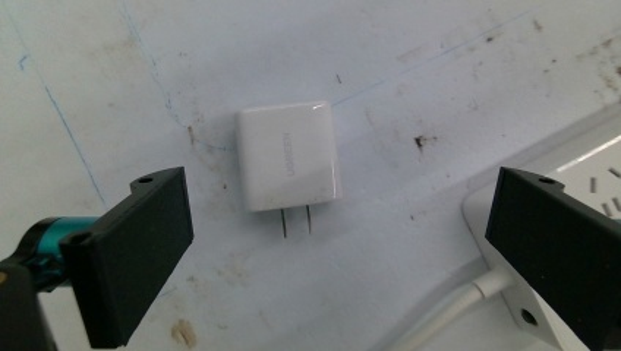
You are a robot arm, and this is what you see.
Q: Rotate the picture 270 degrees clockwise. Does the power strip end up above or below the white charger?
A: above
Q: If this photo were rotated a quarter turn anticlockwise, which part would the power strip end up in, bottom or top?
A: top
